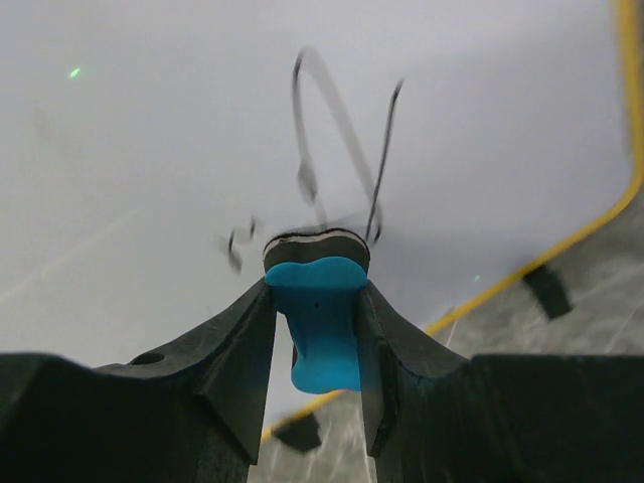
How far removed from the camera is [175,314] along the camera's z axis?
164 mm

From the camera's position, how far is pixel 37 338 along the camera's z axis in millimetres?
158

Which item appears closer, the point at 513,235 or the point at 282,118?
the point at 282,118

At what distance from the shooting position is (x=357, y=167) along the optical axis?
14.1 cm

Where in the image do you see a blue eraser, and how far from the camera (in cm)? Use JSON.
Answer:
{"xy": [318, 322], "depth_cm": 13.8}

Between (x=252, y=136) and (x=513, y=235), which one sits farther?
(x=513, y=235)

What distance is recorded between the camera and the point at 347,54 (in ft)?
0.380

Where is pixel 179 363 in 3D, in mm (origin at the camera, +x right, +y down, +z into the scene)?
(-28, 23, 73)

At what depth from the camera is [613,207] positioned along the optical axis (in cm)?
18.3

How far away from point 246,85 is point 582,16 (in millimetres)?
111

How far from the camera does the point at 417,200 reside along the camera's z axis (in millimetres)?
152

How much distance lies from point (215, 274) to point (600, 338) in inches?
7.69

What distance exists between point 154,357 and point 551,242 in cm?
17.6

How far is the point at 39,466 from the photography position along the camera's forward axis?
0.035 metres

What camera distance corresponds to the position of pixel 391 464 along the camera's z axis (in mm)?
72

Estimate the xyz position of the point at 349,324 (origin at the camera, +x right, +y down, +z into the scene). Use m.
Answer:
(0.007, 0.030, 0.139)

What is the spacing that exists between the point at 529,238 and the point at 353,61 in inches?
4.60

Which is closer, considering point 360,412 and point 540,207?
point 540,207
